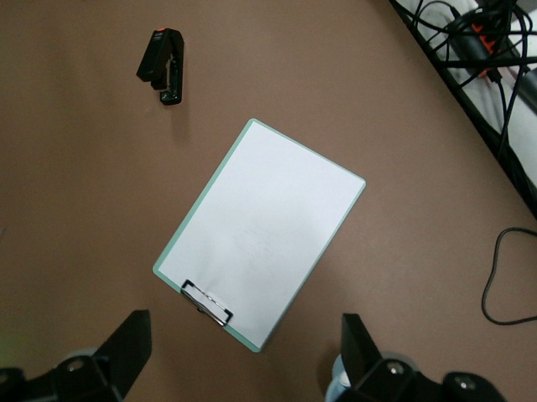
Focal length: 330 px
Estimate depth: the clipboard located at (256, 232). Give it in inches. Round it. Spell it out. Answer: twenty inches
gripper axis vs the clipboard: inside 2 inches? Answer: yes
